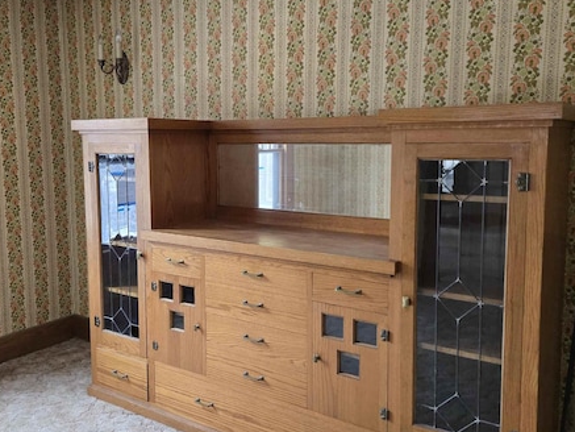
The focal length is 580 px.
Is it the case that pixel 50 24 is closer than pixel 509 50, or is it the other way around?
pixel 509 50

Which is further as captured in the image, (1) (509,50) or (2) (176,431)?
(2) (176,431)

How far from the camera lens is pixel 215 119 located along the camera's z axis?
3.32 m

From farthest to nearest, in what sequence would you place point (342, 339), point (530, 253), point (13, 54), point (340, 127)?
point (13, 54) > point (340, 127) > point (342, 339) > point (530, 253)

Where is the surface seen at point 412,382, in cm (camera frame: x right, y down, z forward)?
(46, 62, 222)

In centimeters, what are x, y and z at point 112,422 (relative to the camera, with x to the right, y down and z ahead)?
(-89, 105, 294)

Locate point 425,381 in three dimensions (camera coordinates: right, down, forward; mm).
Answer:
(508, 610, 2213)

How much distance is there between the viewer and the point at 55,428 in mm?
2861

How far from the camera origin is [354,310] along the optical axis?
232 cm

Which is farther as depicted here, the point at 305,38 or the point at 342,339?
the point at 305,38

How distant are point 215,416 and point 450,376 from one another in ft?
3.82

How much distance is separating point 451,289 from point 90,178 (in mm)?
1965

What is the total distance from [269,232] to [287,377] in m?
0.69

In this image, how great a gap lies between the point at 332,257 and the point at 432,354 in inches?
20.0

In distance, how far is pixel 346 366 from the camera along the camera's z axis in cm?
239

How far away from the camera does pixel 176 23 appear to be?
134 inches

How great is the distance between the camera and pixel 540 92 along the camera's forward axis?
2389 mm

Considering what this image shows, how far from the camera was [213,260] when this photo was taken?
2682 millimetres

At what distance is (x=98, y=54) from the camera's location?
3718 mm

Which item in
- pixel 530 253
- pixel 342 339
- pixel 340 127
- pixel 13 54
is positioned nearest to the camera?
pixel 530 253

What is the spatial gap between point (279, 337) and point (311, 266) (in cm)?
36

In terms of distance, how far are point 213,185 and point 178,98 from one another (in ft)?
2.06

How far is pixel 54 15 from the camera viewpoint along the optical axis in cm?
388
